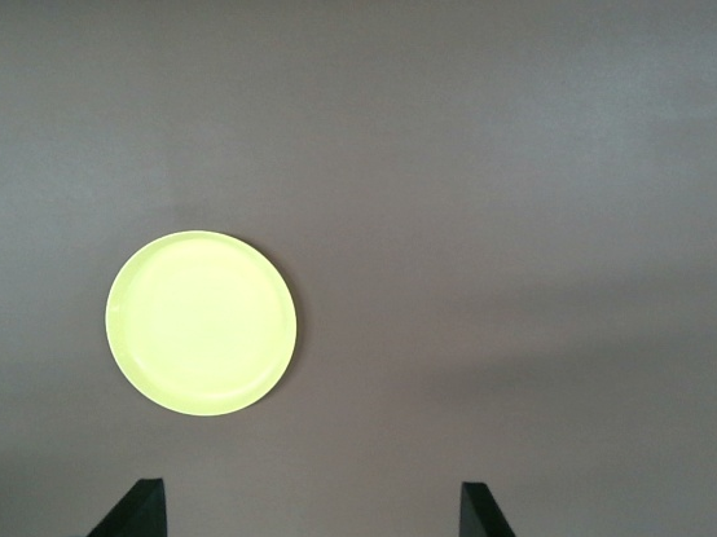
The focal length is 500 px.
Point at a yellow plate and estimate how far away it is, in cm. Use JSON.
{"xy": [199, 309], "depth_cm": 50.0}
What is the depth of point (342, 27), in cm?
46.2
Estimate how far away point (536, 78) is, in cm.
47.4
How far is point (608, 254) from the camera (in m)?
0.505
